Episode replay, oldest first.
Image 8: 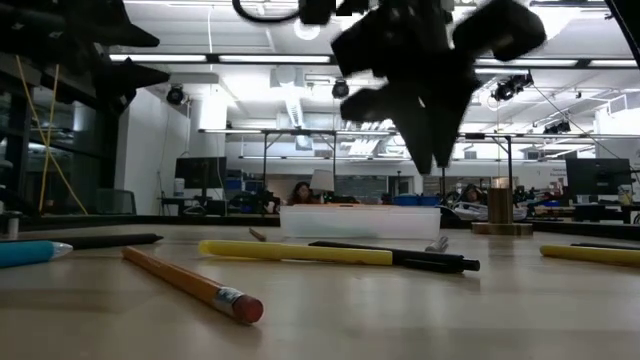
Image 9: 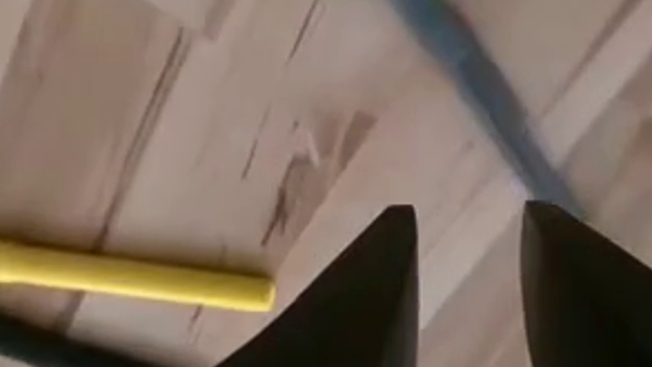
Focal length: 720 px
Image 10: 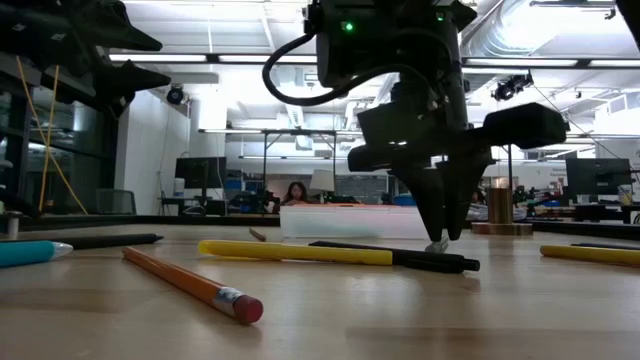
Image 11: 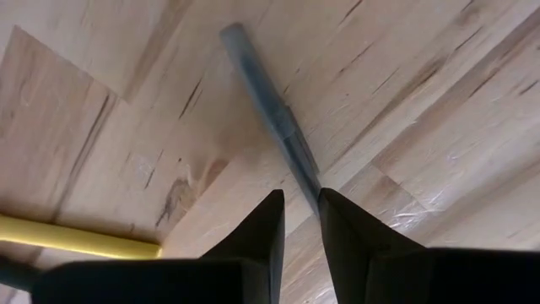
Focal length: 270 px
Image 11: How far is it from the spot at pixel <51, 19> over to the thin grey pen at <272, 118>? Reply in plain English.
Roughly 8.2 cm.
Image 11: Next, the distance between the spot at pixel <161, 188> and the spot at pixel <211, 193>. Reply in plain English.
I'd say 2.2 cm.
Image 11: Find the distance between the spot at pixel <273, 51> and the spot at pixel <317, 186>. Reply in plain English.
The distance is about 5.7 cm.
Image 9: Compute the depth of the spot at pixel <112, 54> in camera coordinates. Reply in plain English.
Roughly 18.4 cm from the viewpoint.
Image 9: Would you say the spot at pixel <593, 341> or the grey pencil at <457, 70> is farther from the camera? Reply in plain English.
I'd go with the grey pencil at <457, 70>.
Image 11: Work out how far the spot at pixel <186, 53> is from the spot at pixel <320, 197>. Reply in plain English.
Roughly 7.2 cm in a straight line.
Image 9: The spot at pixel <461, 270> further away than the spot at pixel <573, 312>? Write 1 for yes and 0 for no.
1
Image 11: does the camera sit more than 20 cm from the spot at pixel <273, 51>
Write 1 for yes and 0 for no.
0
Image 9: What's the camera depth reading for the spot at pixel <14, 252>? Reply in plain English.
Maybe 21.5 cm.
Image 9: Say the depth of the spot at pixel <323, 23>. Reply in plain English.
I'd estimate 16.9 cm.
